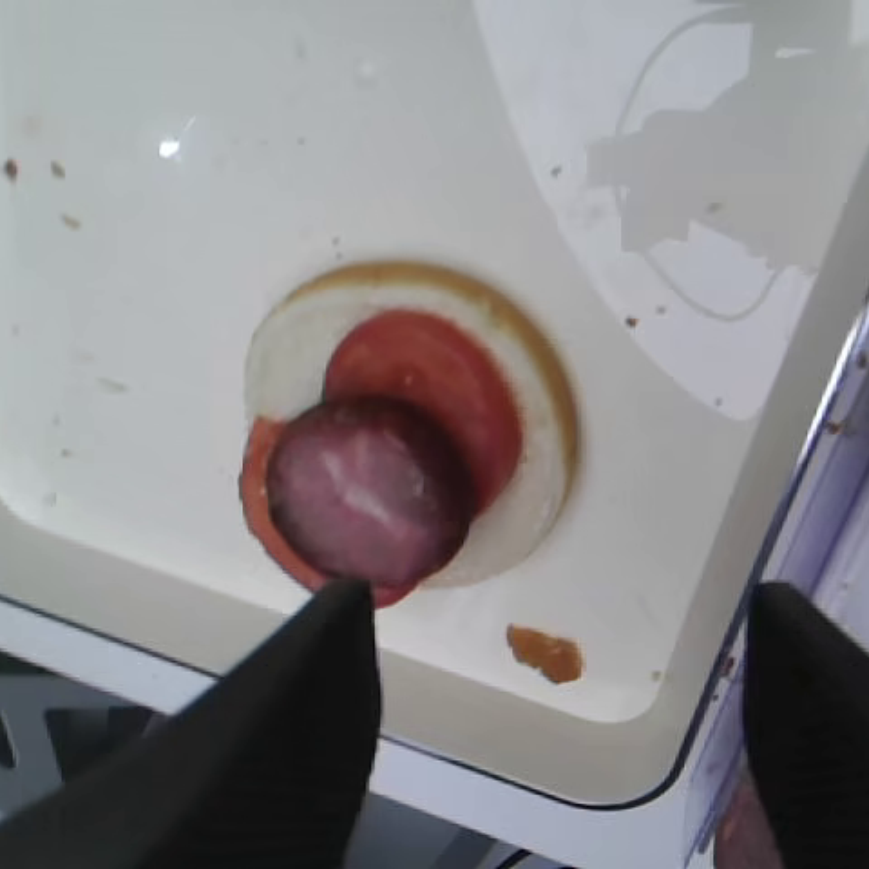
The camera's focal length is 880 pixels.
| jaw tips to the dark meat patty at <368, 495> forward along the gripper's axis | 9 centimetres. |
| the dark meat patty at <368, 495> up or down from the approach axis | Down. |
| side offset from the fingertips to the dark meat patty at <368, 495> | Left 5 centimetres. |
